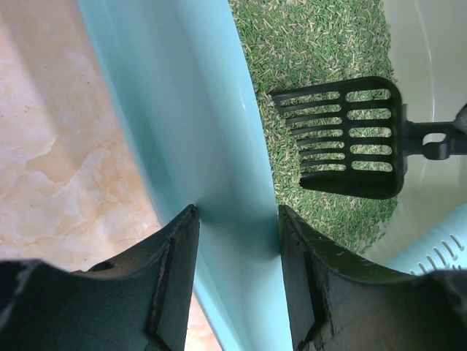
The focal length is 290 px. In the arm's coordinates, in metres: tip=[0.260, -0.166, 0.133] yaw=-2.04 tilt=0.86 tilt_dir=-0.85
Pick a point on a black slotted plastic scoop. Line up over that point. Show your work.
Black slotted plastic scoop: at (343, 140)
Where the gripper would land: (239, 212)
Gap right in the image ≈ 0.118 m
Gap up in the image ≈ 0.040 m
Image right, in the arm's axes = (cos(yaw), sin(yaw)) = (cos(-2.04), sin(-2.04)) = (-0.452, -0.892)
Image up, in the arm's axes = (-sin(yaw), cos(yaw)) = (0.892, -0.452)
Move = gap right × image right + gap up × image up = 0.118 × (-0.452, -0.892) + 0.040 × (0.892, -0.452) = (-0.018, -0.123) m
New position = tip + move = (0.260, -0.166) + (-0.018, -0.123) = (0.242, -0.289) m
Length of the move = √((-0.018)² + (-0.123)²) = 0.124 m
Already lined up (within 0.02 m)? 0.124 ≥ 0.02, so no
